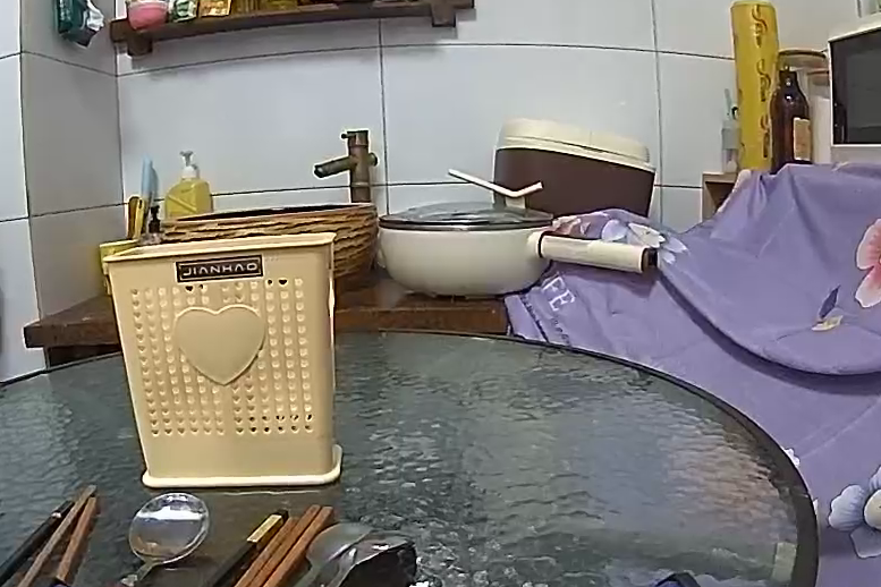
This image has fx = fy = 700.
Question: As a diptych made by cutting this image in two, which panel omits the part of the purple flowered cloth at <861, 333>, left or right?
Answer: left

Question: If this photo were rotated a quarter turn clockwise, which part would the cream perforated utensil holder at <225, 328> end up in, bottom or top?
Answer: top

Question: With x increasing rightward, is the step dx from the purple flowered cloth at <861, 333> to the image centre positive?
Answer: no

